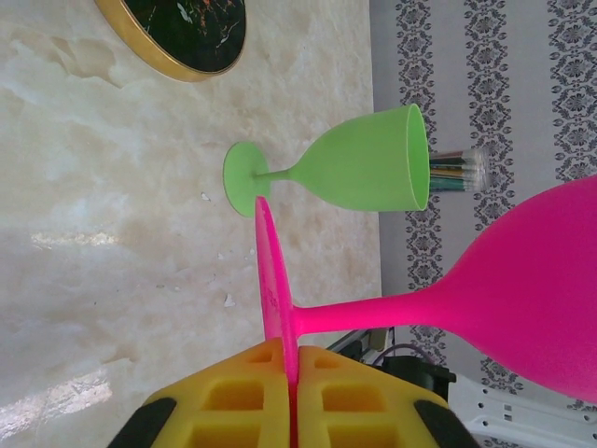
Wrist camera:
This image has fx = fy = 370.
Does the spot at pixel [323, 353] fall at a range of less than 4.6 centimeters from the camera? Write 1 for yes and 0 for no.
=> 0
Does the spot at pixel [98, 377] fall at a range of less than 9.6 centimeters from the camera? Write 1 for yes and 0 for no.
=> 0
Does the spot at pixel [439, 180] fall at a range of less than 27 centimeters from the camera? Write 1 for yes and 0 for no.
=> 0
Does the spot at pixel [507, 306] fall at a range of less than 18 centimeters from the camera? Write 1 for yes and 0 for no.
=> 1
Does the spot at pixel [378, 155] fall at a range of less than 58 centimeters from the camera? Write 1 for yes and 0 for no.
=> 1
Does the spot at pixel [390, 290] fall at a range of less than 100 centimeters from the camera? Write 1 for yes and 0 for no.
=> 1
